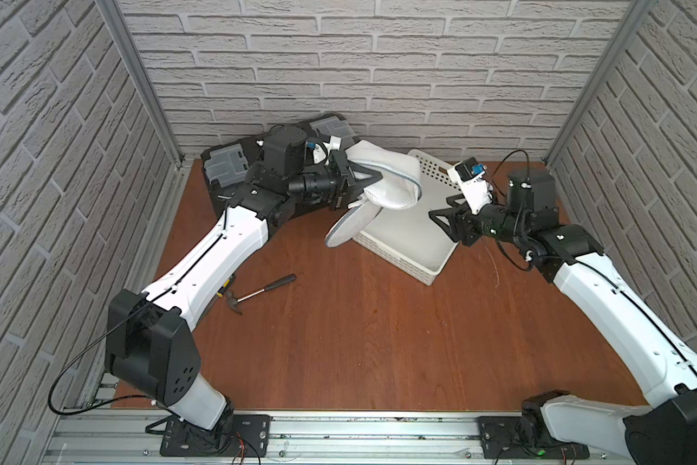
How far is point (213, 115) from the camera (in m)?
1.151
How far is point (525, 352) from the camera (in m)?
0.864
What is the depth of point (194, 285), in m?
0.470
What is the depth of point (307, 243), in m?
1.039
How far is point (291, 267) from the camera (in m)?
0.990
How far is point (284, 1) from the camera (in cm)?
89.6
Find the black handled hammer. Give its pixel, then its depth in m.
(232, 298), 0.927 m
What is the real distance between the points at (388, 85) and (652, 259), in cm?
73.7
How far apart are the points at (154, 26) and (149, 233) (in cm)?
54.5
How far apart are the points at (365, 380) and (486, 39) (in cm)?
84.6
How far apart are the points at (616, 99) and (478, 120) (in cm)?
33.7
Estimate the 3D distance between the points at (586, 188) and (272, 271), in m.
0.890
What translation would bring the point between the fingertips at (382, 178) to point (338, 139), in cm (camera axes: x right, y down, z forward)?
-8.2, -7.6, 2.6
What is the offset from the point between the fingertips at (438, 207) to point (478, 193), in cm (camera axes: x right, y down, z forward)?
4.2, -2.8, -10.7
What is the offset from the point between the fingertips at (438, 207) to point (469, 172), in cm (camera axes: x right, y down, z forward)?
2.3, -6.3, -12.2
